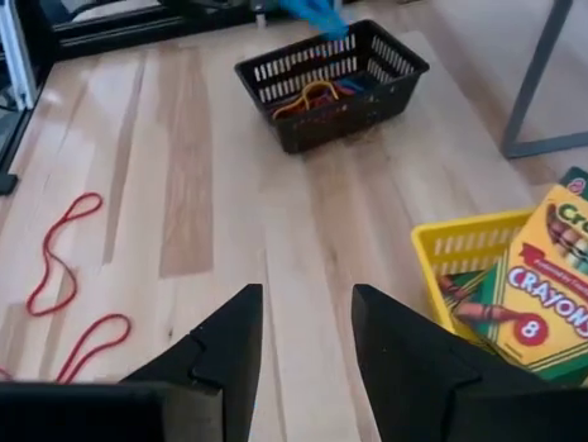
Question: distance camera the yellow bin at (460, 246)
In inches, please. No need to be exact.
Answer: Around 11 inches.

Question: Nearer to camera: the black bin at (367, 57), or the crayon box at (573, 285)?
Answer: The crayon box.

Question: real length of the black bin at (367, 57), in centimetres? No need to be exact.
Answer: Around 16 centimetres.

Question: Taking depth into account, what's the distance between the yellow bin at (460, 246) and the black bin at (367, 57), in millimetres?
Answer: Around 265 millimetres.

